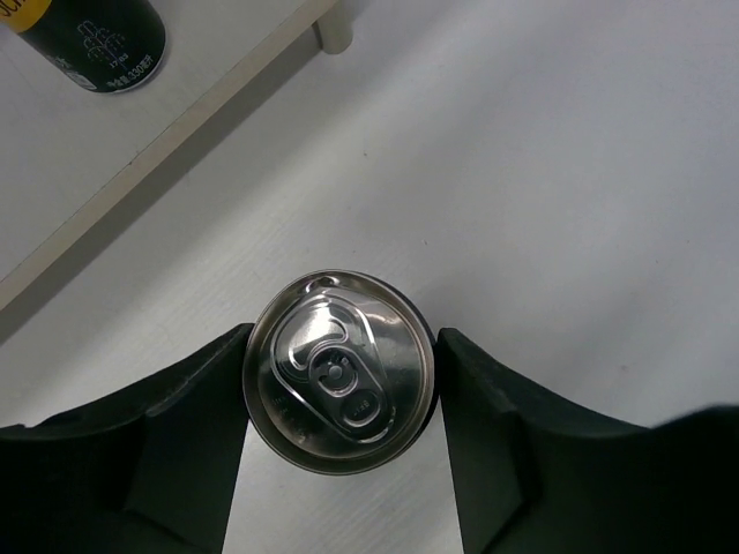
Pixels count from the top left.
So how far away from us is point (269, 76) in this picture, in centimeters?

29.6 cm

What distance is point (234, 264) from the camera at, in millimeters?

278 mm

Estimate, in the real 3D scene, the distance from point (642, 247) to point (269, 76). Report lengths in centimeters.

25.1 cm

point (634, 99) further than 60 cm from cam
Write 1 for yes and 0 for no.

0

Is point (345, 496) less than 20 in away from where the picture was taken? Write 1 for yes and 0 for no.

1

